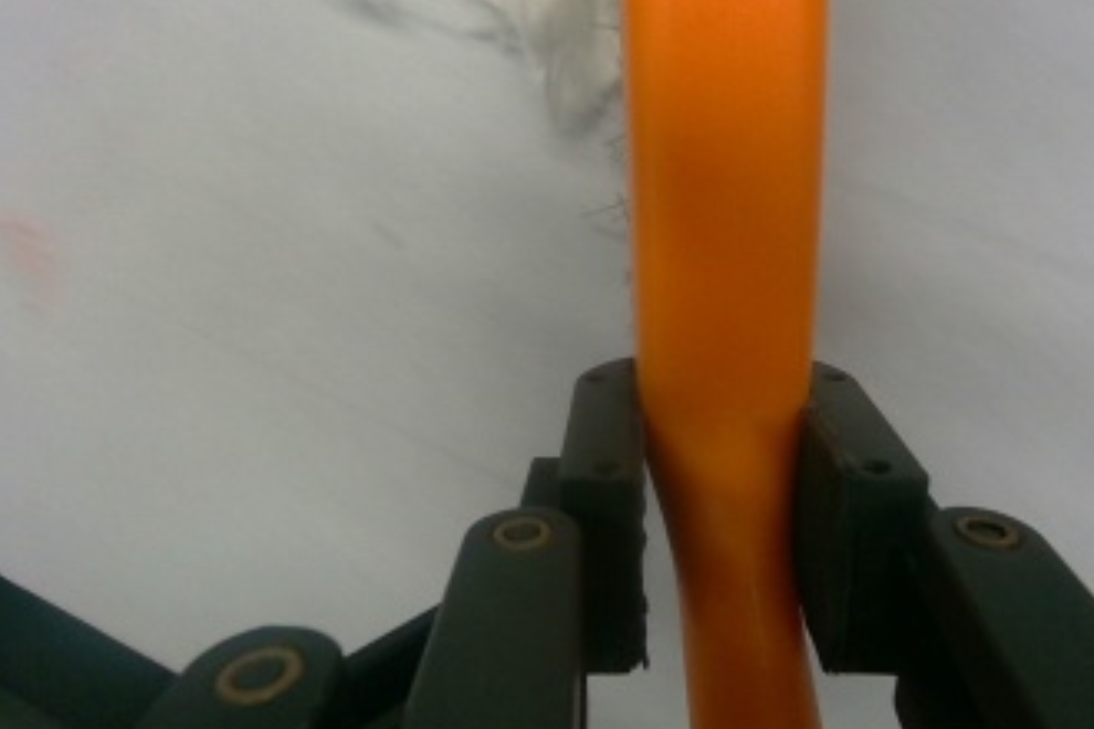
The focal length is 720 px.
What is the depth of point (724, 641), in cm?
9.3
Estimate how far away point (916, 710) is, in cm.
7.5
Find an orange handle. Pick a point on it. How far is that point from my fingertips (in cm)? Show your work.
Where the fingertips would meet: pixel (701, 432), depth: about 11.2 cm
Orange handle: pixel (727, 38), depth: about 8.0 cm
Forward = object depth - fingertip depth = 8.0 - 11.2 = -3.2 cm
Right of the fingertips: about 0.0 cm
Down from the fingertips: about -4.6 cm
Total distance = sqrt(forward^2 + right^2 + down^2) = sqrt((-3.2)^2 + 0.0^2 + (-4.6)^2) = 5.6 cm
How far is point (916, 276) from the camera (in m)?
0.141
